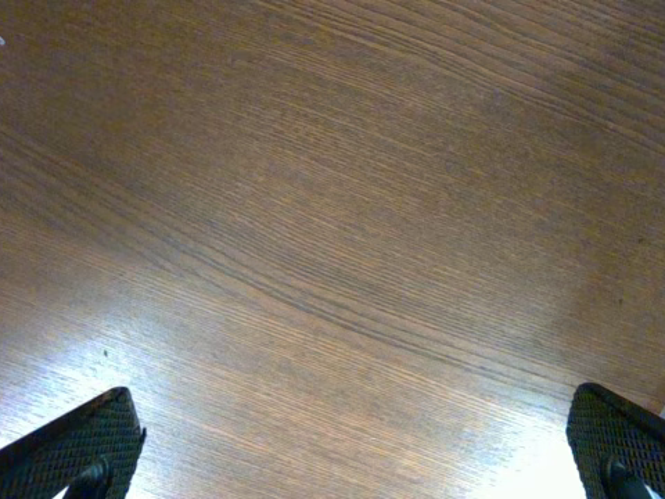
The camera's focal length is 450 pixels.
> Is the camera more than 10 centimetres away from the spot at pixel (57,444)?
no
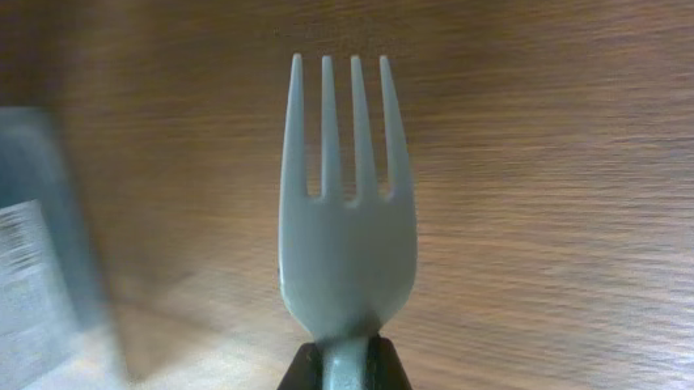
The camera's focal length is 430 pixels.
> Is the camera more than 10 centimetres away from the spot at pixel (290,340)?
yes
